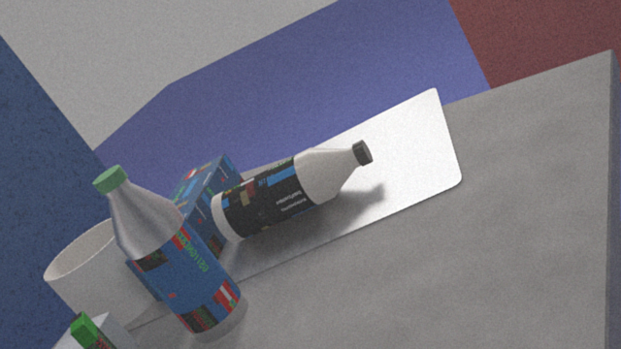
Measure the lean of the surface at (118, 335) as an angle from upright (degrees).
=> 0 degrees
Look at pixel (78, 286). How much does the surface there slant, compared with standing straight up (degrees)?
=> 0 degrees
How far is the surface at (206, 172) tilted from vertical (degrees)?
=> 90 degrees
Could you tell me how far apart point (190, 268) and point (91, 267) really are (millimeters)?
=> 198 millimetres
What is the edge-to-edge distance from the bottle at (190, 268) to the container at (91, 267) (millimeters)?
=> 126 millimetres
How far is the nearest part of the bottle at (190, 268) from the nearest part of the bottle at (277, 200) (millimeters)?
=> 90 millimetres
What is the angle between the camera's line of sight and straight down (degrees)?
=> 69 degrees
